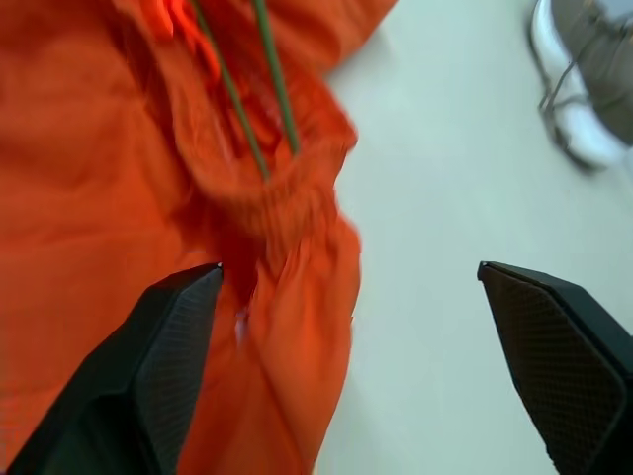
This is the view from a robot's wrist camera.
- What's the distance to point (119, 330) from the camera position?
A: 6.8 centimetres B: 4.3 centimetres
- A
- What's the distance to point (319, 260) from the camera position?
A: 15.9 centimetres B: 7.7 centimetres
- A
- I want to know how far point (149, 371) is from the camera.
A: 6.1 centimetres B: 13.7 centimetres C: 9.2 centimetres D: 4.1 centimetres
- A
